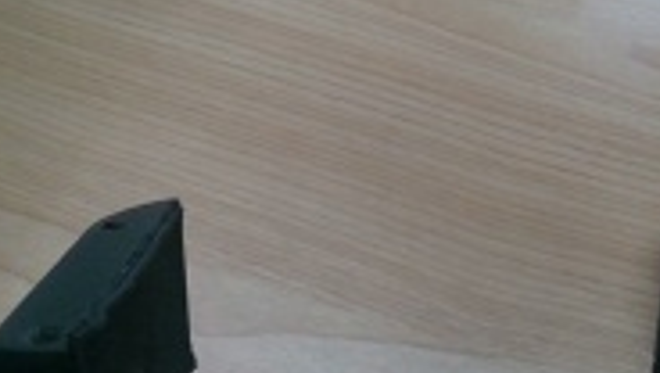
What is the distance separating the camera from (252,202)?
17.3 cm

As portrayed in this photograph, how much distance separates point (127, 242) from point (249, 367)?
68 mm

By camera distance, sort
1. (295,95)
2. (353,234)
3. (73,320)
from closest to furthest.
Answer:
(73,320)
(353,234)
(295,95)

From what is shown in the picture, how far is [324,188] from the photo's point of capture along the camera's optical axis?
175 mm

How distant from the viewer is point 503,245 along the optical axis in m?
0.17

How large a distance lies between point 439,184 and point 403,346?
0.132 feet

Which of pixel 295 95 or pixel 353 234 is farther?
pixel 295 95

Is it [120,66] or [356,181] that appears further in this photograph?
[120,66]

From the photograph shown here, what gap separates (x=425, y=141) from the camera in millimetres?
182

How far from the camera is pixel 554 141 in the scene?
18.1 cm

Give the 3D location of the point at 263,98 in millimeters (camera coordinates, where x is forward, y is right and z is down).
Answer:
(191, -16, -21)

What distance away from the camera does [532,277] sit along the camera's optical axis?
160 mm

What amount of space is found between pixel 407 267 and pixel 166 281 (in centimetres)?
8.0

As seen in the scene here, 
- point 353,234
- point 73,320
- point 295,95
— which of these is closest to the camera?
point 73,320

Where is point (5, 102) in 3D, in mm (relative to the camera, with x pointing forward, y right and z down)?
(193, -79, -20)

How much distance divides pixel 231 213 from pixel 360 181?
0.097 ft

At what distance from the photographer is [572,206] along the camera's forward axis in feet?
0.56

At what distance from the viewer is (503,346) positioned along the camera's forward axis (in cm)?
15.1

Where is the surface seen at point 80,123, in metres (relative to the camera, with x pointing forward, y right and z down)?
(0.188, -0.059, -0.015)

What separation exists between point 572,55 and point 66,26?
0.13 metres

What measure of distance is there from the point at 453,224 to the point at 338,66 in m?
0.05

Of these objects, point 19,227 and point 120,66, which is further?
point 120,66

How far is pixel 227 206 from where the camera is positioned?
0.17 meters
